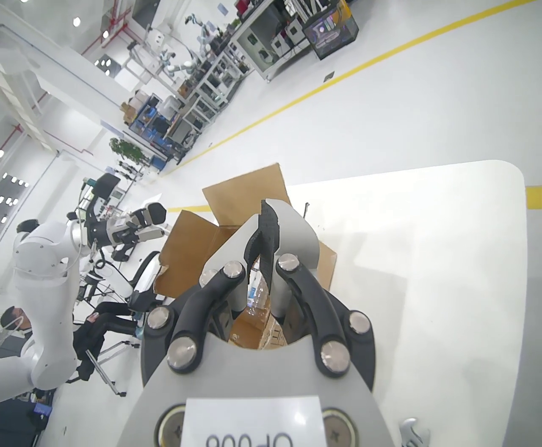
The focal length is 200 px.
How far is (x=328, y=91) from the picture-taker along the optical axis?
1.999 m

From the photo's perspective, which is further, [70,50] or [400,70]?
[70,50]

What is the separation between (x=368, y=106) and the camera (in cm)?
150.7

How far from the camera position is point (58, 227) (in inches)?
15.42

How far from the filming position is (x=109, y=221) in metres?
0.413

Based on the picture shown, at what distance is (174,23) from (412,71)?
5.821m

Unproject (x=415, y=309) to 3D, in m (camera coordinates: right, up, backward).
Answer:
(0.252, -0.161, -0.324)

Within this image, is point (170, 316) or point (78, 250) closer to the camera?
point (170, 316)

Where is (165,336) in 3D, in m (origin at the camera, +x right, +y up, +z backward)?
(-0.033, -0.040, -0.064)

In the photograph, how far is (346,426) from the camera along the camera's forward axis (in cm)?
4.3

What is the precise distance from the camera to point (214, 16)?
439.8 cm

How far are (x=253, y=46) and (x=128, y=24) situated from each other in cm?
502.9

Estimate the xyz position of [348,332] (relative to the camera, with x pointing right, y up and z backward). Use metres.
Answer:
(0.028, -0.040, -0.066)

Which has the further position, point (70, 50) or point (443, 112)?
point (70, 50)

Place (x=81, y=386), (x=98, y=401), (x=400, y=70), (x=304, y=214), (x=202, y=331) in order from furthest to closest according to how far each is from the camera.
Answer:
(x=81, y=386) → (x=98, y=401) → (x=400, y=70) → (x=304, y=214) → (x=202, y=331)

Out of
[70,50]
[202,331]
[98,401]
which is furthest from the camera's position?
[70,50]

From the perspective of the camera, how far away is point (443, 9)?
56.12 inches

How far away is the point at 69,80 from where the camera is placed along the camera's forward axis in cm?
408.3

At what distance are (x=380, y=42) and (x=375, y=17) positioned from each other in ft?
2.190

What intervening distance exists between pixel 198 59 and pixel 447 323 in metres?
5.755

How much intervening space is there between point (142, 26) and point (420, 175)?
7.994 m

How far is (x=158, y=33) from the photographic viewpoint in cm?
465.9

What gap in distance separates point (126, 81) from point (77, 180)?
3.163 m
